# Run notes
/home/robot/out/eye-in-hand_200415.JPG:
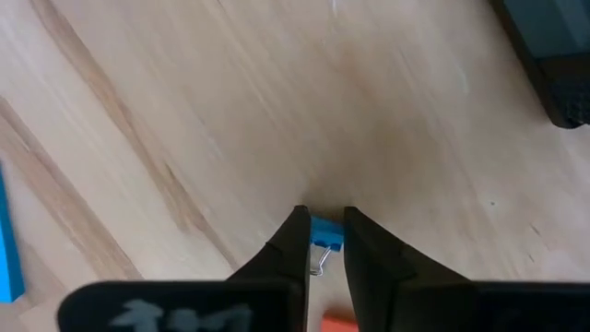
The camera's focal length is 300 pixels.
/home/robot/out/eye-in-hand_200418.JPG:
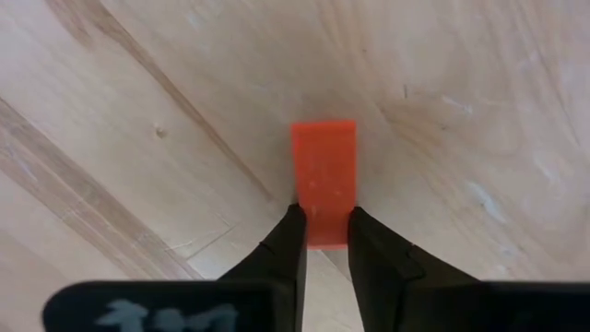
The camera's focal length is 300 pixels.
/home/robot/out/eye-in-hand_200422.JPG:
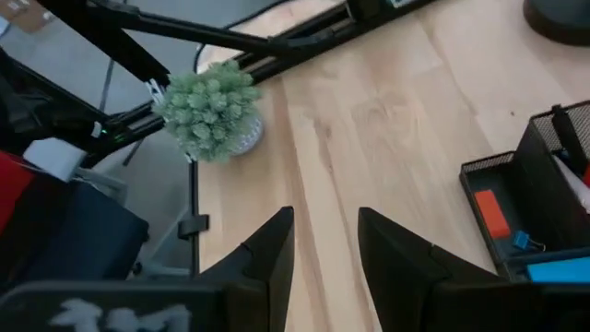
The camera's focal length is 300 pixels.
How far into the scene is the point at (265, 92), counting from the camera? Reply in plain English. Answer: I'd estimate 53.0 cm.
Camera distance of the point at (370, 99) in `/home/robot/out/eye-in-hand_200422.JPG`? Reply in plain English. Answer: That's 43.6 cm.
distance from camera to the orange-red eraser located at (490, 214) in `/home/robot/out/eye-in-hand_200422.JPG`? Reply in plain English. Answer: About 30.6 cm.
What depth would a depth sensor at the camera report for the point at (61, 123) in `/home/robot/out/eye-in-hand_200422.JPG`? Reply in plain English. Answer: Depth: 54.9 cm.
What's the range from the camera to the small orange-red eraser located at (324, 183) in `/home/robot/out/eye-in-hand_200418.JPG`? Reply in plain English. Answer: Around 9.0 cm.
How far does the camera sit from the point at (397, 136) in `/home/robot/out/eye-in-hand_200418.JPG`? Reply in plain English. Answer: 8.7 cm.
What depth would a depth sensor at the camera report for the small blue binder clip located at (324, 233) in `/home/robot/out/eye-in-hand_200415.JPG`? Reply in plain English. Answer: About 10.6 cm from the camera.
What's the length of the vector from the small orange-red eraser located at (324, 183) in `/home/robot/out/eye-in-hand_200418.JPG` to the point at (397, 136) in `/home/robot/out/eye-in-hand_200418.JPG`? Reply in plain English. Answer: The distance is about 2.6 cm.
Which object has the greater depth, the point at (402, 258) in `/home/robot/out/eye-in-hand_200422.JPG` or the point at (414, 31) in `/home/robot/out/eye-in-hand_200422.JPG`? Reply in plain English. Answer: The point at (414, 31) in `/home/robot/out/eye-in-hand_200422.JPG`, it's more distant.
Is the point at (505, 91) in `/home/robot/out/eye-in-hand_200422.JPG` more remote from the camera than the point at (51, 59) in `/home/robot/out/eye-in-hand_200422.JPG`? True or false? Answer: False.
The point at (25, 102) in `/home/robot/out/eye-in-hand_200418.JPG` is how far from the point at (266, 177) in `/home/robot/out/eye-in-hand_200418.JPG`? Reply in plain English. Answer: Roughly 7.3 cm.
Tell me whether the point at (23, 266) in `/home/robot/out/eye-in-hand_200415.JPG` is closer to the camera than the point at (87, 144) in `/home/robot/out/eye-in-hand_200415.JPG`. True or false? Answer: False.
